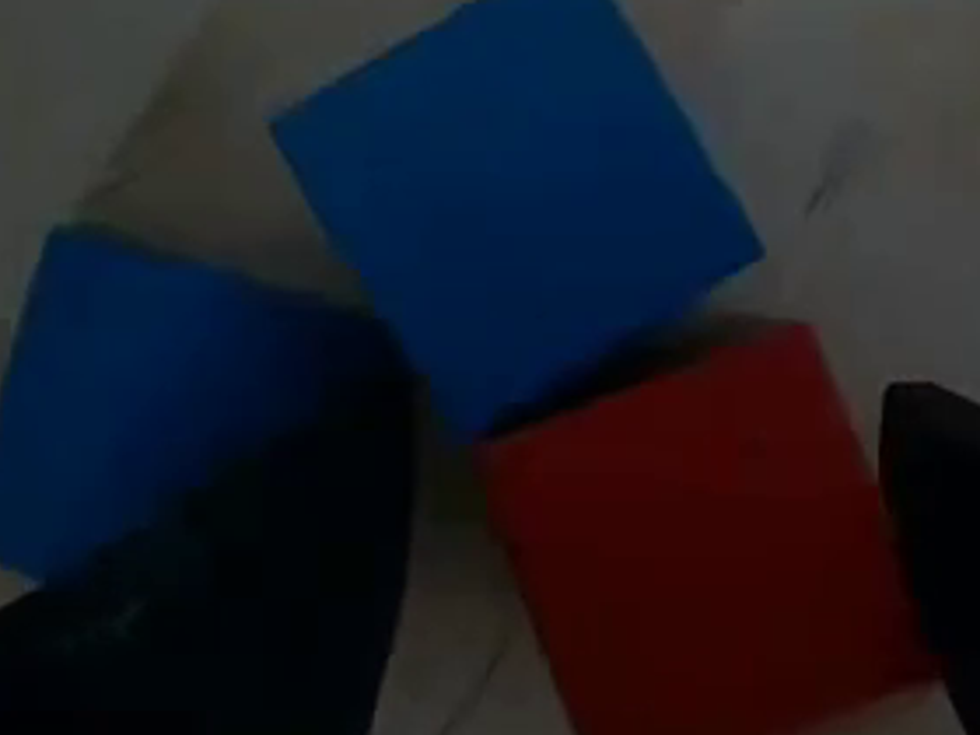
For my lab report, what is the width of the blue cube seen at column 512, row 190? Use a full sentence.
A grasp on the blue cube seen at column 512, row 190 requires a jaw opening of about 3 cm.
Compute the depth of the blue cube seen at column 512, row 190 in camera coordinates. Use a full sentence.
The blue cube seen at column 512, row 190 sits 10 cm from the camera.
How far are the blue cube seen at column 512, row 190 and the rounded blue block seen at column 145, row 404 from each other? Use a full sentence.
The real-world distance between the blue cube seen at column 512, row 190 and the rounded blue block is approximately 4 cm.
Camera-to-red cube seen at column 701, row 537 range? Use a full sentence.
The depth of the red cube seen at column 701, row 537 is 9 cm.
